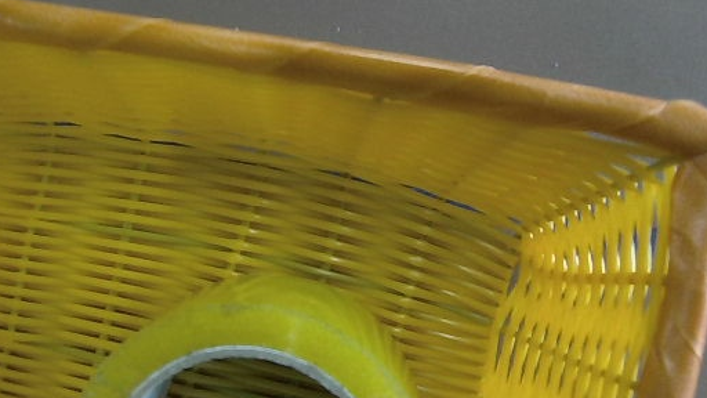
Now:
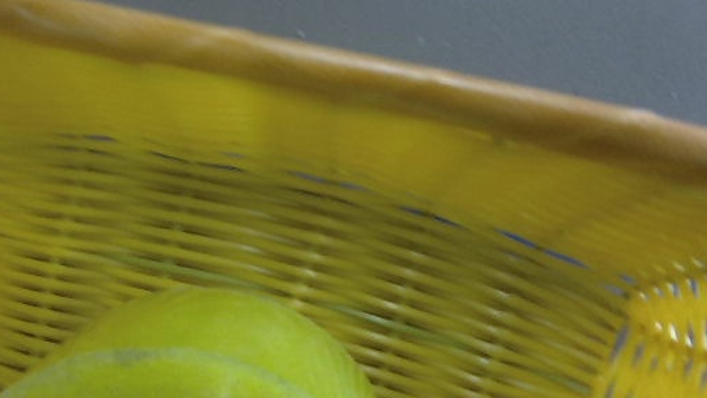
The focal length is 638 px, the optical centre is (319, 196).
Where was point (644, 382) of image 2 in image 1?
[533, 307]
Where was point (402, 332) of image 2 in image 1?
[330, 278]
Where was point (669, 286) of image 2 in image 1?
[549, 224]
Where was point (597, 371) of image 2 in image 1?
[496, 303]
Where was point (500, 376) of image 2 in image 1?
[415, 312]
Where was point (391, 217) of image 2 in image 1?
[315, 180]
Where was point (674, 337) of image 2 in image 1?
[554, 266]
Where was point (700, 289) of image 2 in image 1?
[571, 222]
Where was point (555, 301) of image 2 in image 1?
[459, 245]
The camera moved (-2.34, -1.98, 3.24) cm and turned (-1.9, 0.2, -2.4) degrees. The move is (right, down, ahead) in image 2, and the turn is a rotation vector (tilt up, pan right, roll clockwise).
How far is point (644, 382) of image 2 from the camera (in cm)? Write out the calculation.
Same point in image 1: (533, 307)
Lens distortion: small
Without the rotation = (533, 307) rotated by (1.9, -0.2, 2.4) degrees = (525, 294)
Shift in x = 525 − 644 = -119 px
Pixels from centre = 525 − 319 = 206 px
Depth = (focal length × move right − pixels from centre × move ahead) ÷ shift = (638 × (-2.34) − 206 × 3.24) ÷ (-119) = (-1492.92 − 667.44) ÷ (-119) = -2160.36 ÷ (-119) = 18.2 cm
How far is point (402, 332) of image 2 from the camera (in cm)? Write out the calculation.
Same point in image 1: (330, 278)
Lens distortion: small
Without the rotation = (330, 278) rotated by (1.9, -0.2, 2.4) degrees = (325, 257)
Shift in x = 325 − 402 = -77 px
Pixels from centre = 325 − 319 = 6 px
Depth = (focal length × move right − pixels from centre × move ahead) ÷ shift = (638 × (-2.34) − 6 × 3.24) ÷ (-77) = (-1492.92 − 19.44) ÷ (-77) = -1512.36 ÷ (-77) = 19.6 cm
